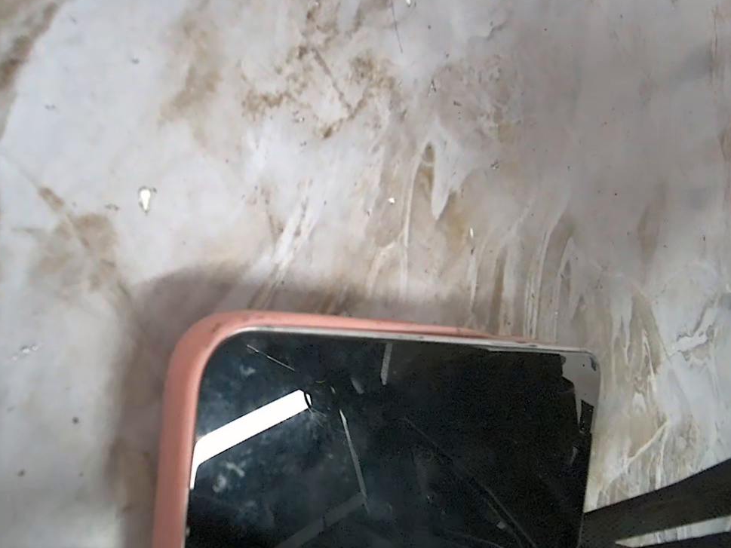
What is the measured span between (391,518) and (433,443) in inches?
0.80

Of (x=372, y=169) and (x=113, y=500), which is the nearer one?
(x=113, y=500)

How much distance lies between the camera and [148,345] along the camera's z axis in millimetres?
93

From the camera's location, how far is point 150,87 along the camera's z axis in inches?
3.91

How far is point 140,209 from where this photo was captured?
0.311ft

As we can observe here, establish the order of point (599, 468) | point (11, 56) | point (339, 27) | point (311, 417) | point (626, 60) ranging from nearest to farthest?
point (11, 56) < point (311, 417) < point (339, 27) < point (599, 468) < point (626, 60)

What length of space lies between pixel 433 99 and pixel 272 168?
0.233 ft

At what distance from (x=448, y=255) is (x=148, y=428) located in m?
0.11

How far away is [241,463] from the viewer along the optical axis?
0.298 ft

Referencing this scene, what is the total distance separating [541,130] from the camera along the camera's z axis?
0.23 m

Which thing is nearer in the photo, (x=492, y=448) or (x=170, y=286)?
(x=170, y=286)

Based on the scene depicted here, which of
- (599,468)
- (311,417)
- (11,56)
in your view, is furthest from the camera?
(599,468)

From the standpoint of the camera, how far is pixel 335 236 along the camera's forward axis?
0.444ft

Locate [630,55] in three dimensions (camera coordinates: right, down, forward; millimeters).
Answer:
(122, -98, 302)

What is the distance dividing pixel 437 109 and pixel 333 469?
0.11 metres

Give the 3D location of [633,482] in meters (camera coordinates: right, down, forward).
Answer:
(0.120, 0.093, 0.270)

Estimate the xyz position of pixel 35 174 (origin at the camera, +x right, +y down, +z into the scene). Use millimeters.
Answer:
(-58, -17, 80)

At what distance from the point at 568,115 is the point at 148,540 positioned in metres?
0.22

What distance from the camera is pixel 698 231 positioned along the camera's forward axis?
14.42 inches

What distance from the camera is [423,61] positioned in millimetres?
171

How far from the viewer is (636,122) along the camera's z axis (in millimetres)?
302

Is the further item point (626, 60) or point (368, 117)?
point (626, 60)

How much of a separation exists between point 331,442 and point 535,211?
14.0 centimetres
